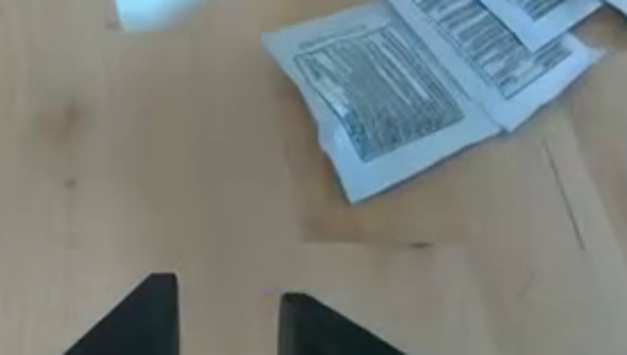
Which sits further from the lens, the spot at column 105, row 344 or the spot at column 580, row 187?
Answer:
the spot at column 580, row 187
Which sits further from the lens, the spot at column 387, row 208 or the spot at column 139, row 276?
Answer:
the spot at column 387, row 208
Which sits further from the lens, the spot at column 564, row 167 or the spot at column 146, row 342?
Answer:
the spot at column 564, row 167
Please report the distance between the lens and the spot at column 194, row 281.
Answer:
157 millimeters
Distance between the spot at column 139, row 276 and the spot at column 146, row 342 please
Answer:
72 millimeters
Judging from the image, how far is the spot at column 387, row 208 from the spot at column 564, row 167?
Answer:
59 millimeters
